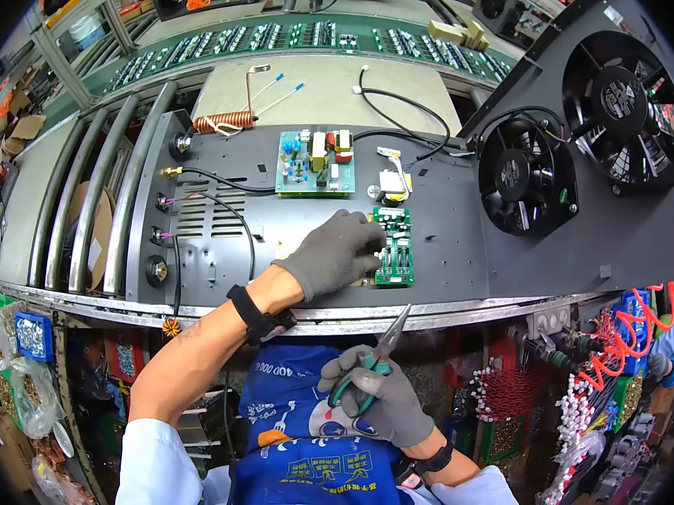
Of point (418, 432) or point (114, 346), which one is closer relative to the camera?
point (418, 432)

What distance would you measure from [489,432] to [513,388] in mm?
242

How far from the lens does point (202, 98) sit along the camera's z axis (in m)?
0.469

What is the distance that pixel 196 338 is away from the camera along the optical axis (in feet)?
0.782

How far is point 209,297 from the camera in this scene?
1.192 ft

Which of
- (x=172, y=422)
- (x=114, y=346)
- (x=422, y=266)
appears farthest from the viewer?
(x=114, y=346)

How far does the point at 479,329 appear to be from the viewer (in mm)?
893

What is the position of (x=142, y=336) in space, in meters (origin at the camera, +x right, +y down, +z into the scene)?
(-0.635, 0.270, 0.635)

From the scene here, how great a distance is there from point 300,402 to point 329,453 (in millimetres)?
123

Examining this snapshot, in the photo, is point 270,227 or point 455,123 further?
point 455,123

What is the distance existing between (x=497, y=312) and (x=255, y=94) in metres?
0.658

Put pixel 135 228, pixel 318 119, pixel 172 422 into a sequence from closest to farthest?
pixel 172 422 < pixel 135 228 < pixel 318 119

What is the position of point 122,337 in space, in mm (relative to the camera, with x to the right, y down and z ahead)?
(-737, 289, 625)

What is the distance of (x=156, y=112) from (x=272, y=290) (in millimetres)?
587

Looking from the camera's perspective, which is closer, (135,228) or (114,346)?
(135,228)

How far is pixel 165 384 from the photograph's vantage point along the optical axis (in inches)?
8.08

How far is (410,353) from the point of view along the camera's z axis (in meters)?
1.089

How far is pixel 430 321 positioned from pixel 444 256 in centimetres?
10.8

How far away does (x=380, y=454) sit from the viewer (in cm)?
26.0

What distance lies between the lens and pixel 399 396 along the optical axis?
0.242m

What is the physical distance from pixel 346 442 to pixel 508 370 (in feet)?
2.135

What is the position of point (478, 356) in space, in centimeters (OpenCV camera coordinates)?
(58.5, 42.9, 89.3)

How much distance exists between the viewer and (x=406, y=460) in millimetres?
260
